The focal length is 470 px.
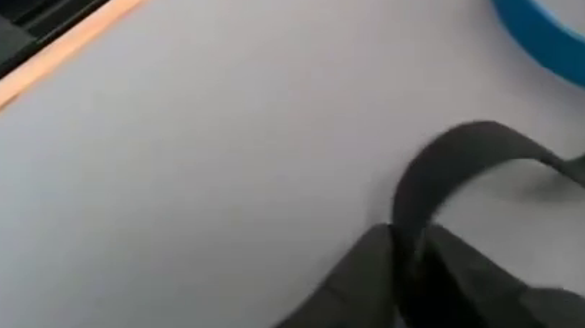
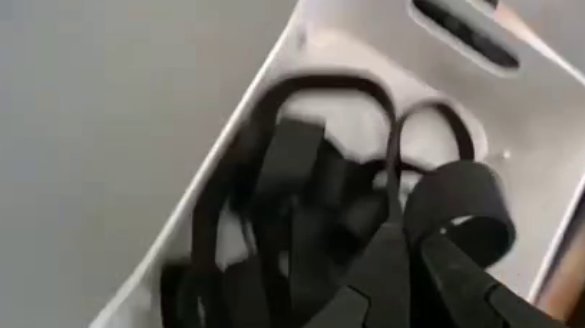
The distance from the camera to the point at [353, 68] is 25 centimetres.
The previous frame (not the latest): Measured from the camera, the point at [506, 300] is 7 centimetres away.
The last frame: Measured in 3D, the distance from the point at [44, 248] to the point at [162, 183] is 6 centimetres.
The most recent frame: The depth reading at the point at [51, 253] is 23 centimetres.
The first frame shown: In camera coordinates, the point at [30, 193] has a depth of 13 centimetres.
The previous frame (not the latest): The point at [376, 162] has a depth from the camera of 12 centimetres.
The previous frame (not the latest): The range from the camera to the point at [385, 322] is 7 centimetres.
